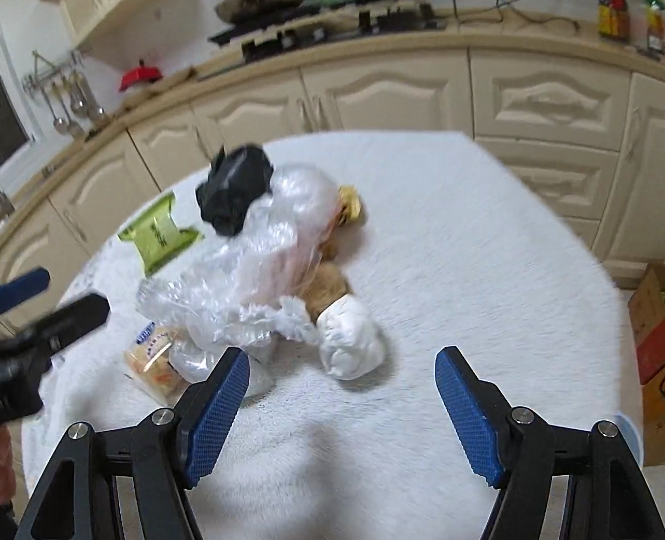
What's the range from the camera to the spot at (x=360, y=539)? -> Its depth is about 10.4 centimeters.
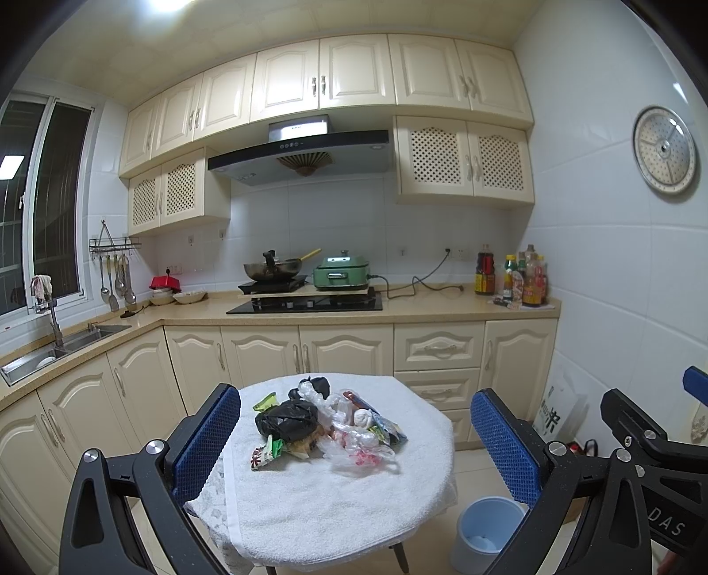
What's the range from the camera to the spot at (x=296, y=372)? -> Its depth is about 117.0 centimeters.
